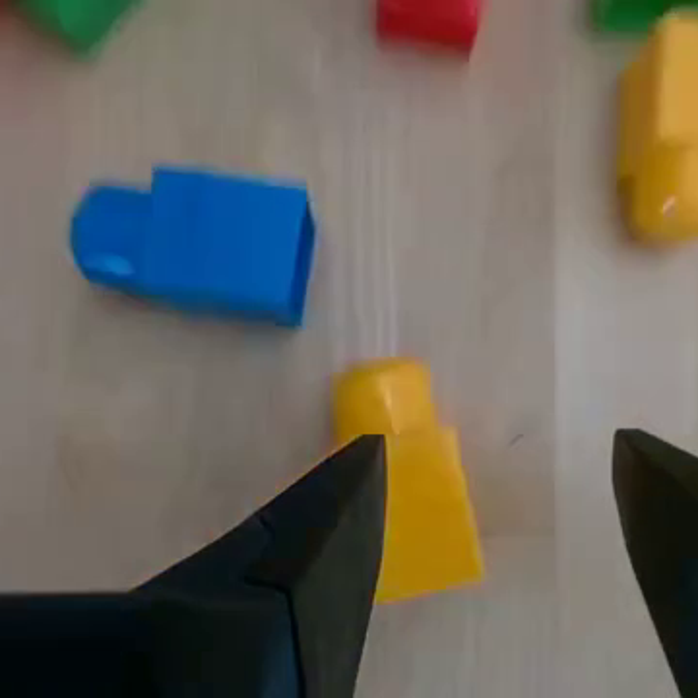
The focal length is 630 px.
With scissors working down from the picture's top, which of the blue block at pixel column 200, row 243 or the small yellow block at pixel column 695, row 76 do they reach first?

the small yellow block

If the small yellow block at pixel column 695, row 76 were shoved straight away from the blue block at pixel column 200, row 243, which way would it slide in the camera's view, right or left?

right

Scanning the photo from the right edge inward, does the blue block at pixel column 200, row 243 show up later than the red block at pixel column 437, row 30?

yes

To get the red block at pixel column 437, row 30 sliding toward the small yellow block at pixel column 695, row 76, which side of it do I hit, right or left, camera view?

left

